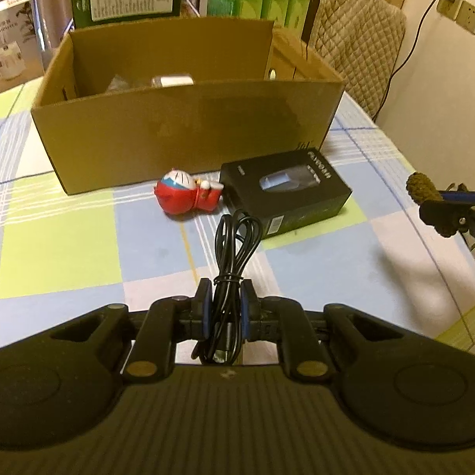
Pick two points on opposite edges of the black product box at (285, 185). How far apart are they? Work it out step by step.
True size ≈ 8.6 cm
Opposite edges: (279, 153), (294, 229)
Size in the image = √((294 - 279)² + (229 - 153)²) = 77 px
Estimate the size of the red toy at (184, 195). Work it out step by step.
True size ≈ 6.6 cm
Opposite edges: (155, 186), (216, 205)
Size in the image = √((216 - 155)² + (205 - 186)²) = 64 px
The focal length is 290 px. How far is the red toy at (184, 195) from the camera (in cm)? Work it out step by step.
Depth = focal length × true size / size in the image = 290 × 6.6 / 64 = 29.9 cm
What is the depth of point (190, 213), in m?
0.32
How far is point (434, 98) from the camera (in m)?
0.72
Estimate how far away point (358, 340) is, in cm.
6.9
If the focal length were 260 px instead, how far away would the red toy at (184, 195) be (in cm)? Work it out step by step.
Depth = focal length × true size / size in the image = 260 × 6.6 / 64 = 26.8 cm
